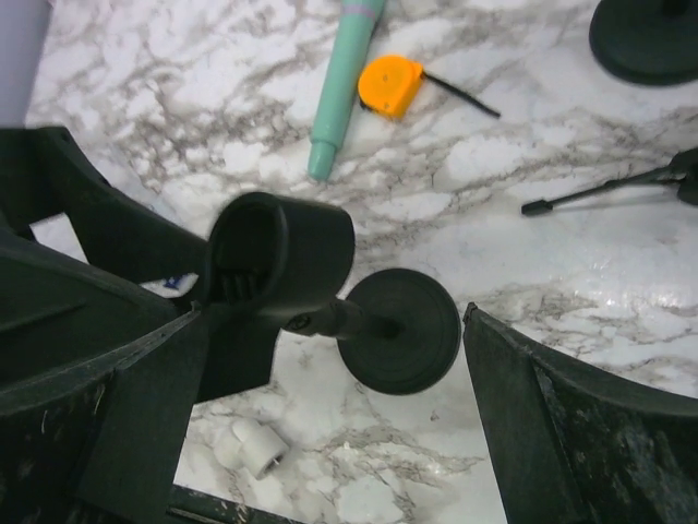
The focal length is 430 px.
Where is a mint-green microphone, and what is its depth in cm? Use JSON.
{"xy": [360, 26], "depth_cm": 41.8}
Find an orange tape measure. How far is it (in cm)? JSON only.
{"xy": [390, 81], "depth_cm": 40.8}
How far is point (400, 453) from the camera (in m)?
0.36
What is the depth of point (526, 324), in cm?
33.9
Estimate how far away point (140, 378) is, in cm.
10.3
